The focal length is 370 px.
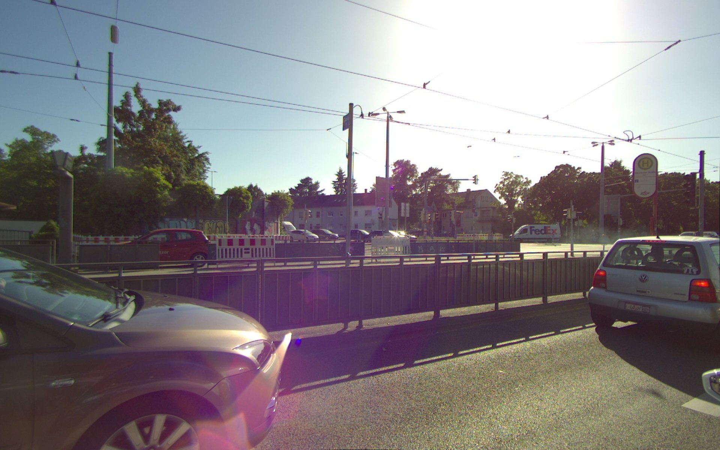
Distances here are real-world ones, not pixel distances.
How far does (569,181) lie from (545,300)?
222ft

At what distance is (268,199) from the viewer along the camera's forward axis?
98.8ft

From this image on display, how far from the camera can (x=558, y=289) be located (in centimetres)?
770

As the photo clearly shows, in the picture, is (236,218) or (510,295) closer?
(510,295)

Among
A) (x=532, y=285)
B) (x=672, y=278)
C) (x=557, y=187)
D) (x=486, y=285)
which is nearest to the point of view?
(x=672, y=278)

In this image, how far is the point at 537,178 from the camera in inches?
2736

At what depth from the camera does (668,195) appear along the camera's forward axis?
6988 centimetres

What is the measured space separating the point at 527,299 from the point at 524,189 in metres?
65.4

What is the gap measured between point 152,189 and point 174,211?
1940 mm

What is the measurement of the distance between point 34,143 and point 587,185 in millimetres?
74095

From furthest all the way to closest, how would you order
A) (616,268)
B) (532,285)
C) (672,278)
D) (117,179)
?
(117,179) → (532,285) → (616,268) → (672,278)

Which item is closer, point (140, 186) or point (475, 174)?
point (140, 186)

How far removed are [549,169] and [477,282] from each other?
240 ft

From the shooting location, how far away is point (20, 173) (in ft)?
113

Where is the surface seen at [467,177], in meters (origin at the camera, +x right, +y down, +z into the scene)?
(10.39, -4.83, 36.62)

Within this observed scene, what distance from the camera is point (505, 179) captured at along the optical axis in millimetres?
75322

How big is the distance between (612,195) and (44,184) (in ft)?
212

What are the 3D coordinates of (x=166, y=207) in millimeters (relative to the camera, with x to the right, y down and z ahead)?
(-11414, -1140, 21454)

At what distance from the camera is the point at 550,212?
7052 cm

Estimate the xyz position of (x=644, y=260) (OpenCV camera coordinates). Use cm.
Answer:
(452, 50, 592)

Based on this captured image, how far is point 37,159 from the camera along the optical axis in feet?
119

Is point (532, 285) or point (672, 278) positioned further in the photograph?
point (532, 285)

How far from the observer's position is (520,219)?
200ft
